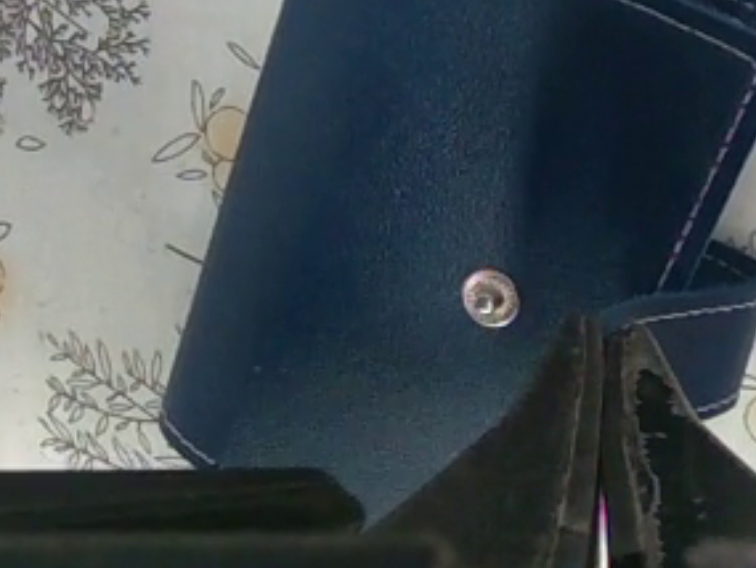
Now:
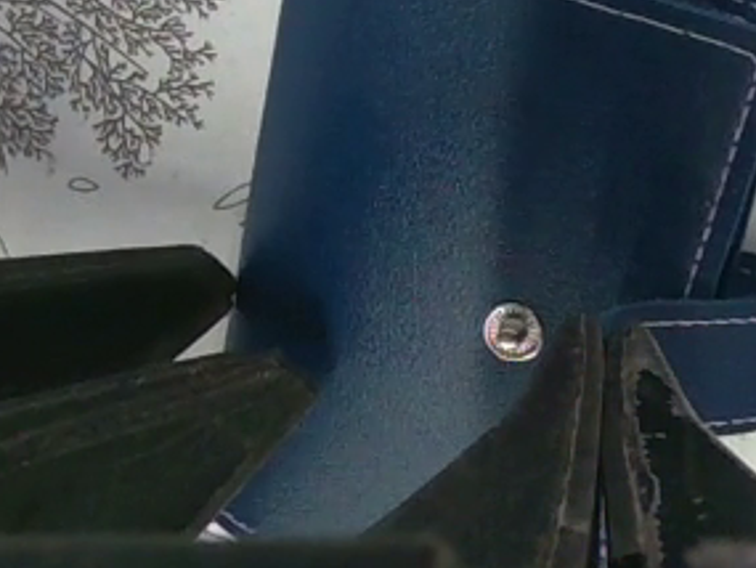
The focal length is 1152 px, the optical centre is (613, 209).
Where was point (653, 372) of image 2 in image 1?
on the gripper
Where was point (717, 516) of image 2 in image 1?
on the gripper
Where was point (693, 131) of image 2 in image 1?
moved
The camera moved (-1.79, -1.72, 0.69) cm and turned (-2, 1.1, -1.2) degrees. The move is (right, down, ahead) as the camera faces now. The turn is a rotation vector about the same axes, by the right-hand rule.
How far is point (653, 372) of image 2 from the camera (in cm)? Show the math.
Match in image 1: it moves with the camera, so can't triangulate
Depth by eye ~ 12.3 cm
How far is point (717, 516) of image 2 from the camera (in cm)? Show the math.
Match in image 1: it moves with the camera, so can't triangulate
Depth by eye ~ 8.5 cm
